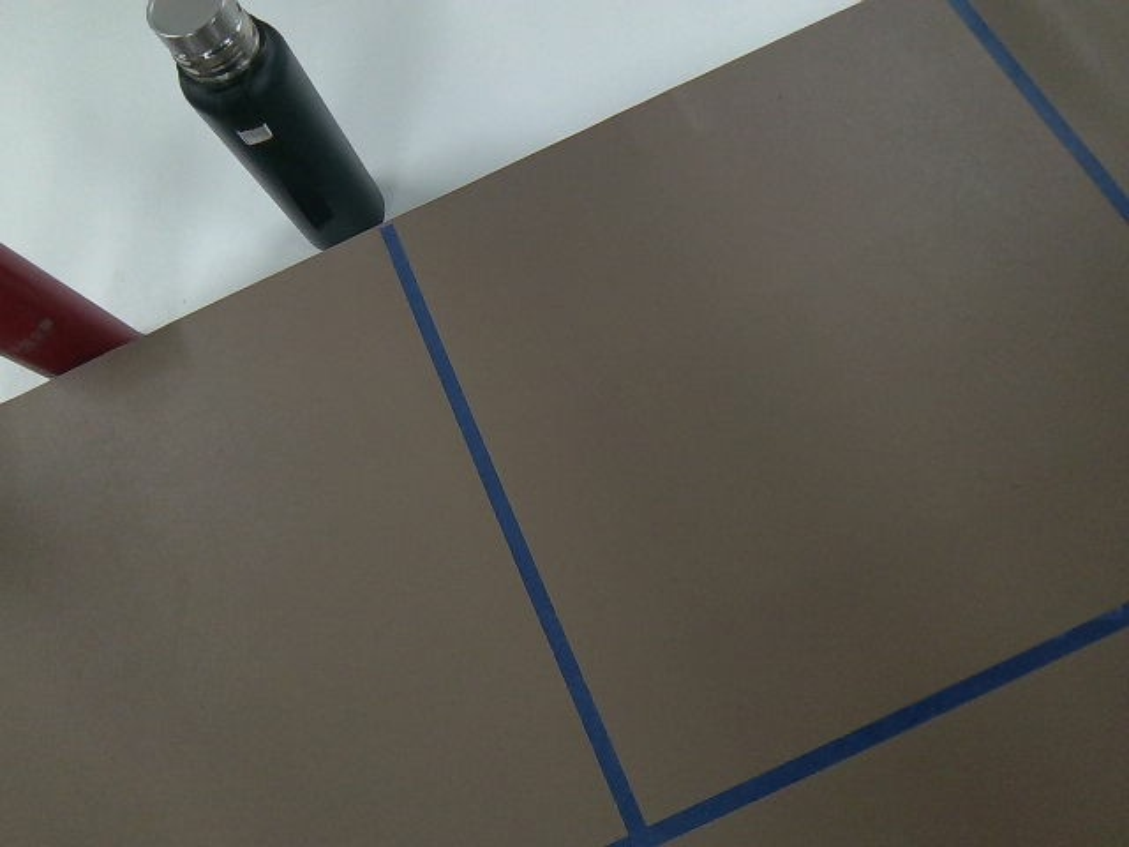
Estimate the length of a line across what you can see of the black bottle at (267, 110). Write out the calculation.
Actual size ≈ 6.5 cm
Opposite edges: (222, 139), (310, 83)
Size in pixels = √((310 − 222)² + (139 − 83)²) = 104 px
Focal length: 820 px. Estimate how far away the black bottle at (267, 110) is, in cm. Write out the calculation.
Depth = focal length × actual size / size in pixels = 820 × 6.5 / 104 = 51.2 cm
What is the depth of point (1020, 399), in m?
0.451
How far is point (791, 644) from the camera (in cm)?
43.3
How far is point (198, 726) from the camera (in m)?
0.466
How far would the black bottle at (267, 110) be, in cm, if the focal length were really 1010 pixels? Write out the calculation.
Depth = focal length × actual size / size in pixels = 1010 × 6.5 / 104 = 63.1 cm
